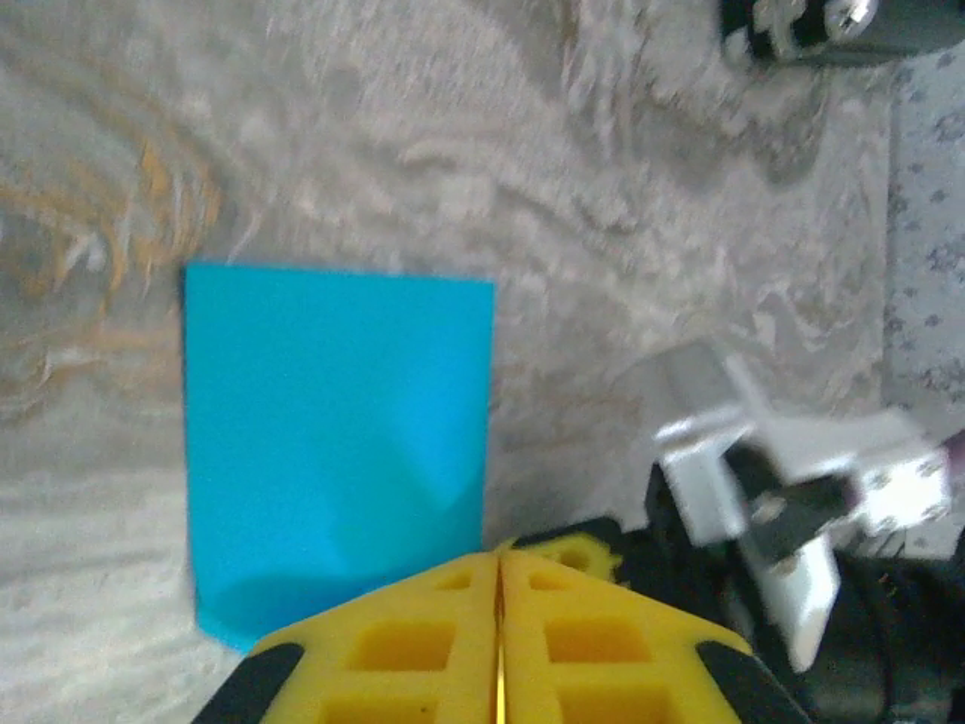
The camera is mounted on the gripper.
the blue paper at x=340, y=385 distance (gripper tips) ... 9.3 centimetres
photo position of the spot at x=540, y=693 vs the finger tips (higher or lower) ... lower
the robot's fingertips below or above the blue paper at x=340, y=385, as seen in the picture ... below
